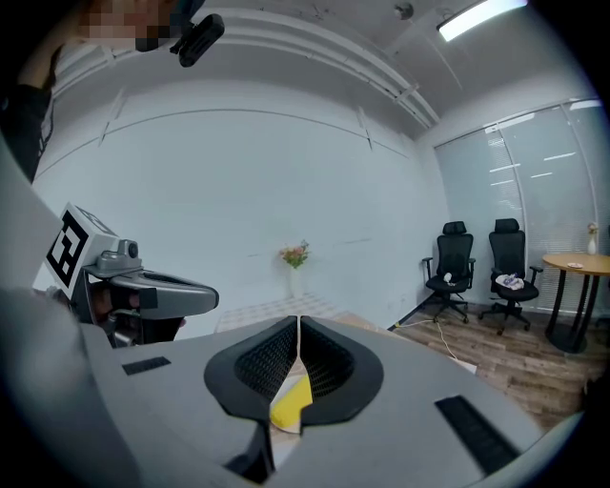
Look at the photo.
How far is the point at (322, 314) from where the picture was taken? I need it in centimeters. 64.1 cm
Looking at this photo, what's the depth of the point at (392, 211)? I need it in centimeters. 132.8 cm
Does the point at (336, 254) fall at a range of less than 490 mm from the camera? no
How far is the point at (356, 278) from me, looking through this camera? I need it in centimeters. 111.6 cm
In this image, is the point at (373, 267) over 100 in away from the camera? no
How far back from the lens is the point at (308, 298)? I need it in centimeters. 84.9 cm
